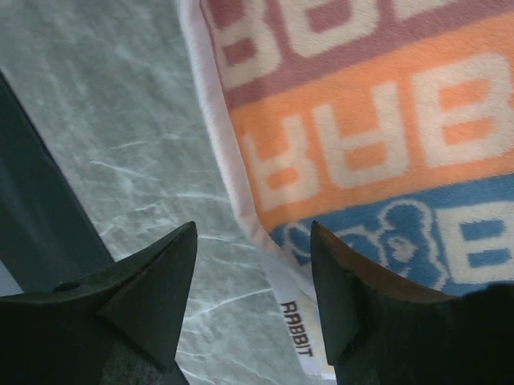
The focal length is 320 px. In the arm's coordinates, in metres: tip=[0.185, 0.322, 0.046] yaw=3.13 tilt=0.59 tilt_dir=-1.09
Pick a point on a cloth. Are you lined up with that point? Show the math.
Cloth: pixel (359, 115)
Spot straight below the gripper: (266, 210)
Offset right in the image ~ 0.042 m
Offset up in the image ~ 0.052 m
Image right, in the arm's axes = (cos(yaw), sin(yaw)) = (cos(3.13), sin(3.13)) = (-1.000, 0.012)
Image up, in the arm's axes = (-sin(yaw), cos(yaw)) = (-0.012, -1.000)
Move = offset right * image right + offset up * image up = 0.042 * (-1.000, 0.012) + 0.052 * (-0.012, -1.000) = (-0.043, -0.051) m
Target = tip + move = (0.185, 0.322) + (-0.043, -0.051) = (0.142, 0.271) m
Length of the move = sqrt((-0.043)**2 + (-0.051)**2) = 0.067 m
Lined up (within 0.02 m)? 0.067 >= 0.02, so no
